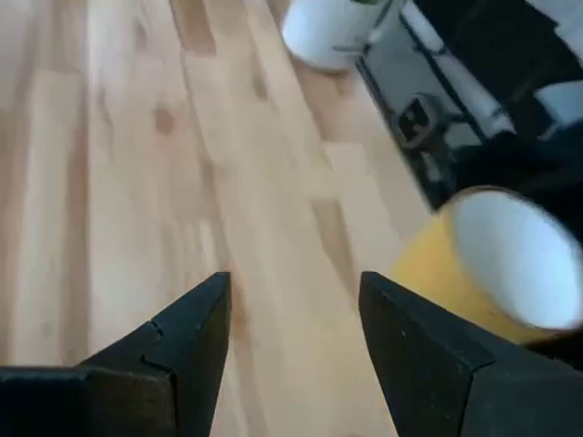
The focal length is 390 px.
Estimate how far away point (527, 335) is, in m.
0.204
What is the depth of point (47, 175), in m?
0.297
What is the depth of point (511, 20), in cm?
204.8
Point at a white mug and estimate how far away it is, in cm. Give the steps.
Pixel: (330, 26)
Endpoints: (283, 35), (379, 35)
Size in pixels = 379 - 283 = 96 px
True size ≈ 11.1 cm
Depth = focal length × true size / size in pixels = 390 × 11.1 / 96 = 45.1 cm
